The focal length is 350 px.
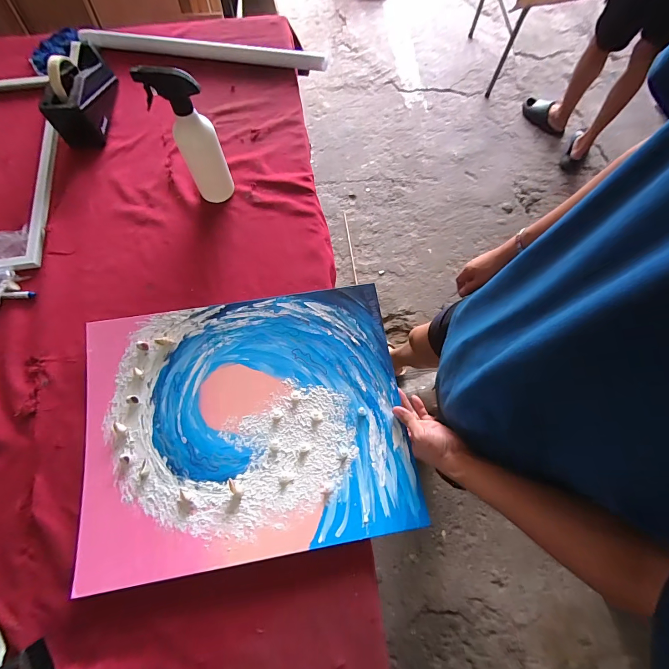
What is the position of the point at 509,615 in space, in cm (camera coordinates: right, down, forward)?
(55.9, 89.7, 111.4)

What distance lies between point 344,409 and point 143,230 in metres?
0.516

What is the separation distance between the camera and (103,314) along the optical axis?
0.609m

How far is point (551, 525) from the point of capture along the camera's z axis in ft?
1.218

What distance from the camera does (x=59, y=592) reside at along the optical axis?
0.473 metres

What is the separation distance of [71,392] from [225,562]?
36.6 cm

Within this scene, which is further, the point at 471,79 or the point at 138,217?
the point at 471,79

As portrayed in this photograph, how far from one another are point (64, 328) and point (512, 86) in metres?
2.444

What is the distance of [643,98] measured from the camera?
1.761 meters

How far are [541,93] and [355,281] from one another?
5.174 ft

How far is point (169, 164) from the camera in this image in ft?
2.373

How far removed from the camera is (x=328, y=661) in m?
0.467

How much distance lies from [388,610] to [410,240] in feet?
4.637

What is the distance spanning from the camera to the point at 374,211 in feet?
5.384

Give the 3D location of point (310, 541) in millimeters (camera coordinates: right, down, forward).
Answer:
(-35, 293, 495)

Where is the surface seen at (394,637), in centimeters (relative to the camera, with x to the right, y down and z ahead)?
(18.7, 95.0, 109.2)

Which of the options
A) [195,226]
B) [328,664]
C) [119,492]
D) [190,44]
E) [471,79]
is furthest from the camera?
[471,79]

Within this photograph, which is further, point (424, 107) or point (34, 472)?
point (424, 107)

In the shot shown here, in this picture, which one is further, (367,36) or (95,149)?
(367,36)

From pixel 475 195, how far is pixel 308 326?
4.773ft

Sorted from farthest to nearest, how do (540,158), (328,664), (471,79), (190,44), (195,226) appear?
(471,79) > (540,158) > (190,44) > (195,226) > (328,664)

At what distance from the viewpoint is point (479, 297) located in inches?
21.34

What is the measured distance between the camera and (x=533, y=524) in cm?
39.2
